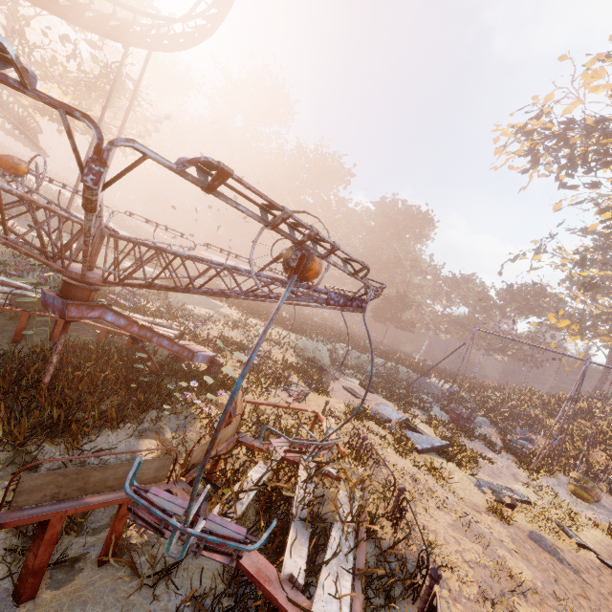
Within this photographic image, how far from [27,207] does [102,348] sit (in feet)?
12.3

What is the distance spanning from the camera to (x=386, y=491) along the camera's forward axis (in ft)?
23.2

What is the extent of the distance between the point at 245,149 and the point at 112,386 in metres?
57.3

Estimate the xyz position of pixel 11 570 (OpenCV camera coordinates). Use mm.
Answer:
(-3189, 2867, 3318)

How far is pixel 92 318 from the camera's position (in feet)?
18.5

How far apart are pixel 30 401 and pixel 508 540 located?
36.1 ft

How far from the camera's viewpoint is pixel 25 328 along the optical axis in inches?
307

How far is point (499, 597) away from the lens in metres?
5.20

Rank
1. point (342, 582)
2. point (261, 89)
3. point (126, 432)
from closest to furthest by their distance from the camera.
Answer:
point (342, 582) < point (126, 432) < point (261, 89)

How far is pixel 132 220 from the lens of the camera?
2196 inches

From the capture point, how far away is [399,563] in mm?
4941

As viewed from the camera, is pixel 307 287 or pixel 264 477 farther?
pixel 264 477

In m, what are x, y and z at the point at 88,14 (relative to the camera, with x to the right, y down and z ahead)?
(-13.63, -18.24, 19.17)

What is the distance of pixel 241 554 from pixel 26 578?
2.45 metres

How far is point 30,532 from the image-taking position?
379 cm

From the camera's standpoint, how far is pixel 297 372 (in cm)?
1482

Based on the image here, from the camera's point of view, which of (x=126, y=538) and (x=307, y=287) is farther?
(x=126, y=538)

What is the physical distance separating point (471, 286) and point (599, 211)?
38.6 m

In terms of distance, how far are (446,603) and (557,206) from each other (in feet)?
103

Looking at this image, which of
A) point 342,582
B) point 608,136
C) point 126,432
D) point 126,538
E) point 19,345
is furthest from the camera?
point 608,136

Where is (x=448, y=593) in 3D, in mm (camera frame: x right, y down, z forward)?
(2267, 4556, 4852)

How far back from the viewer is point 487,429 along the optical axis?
69.1ft

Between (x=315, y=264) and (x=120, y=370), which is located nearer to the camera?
(x=315, y=264)
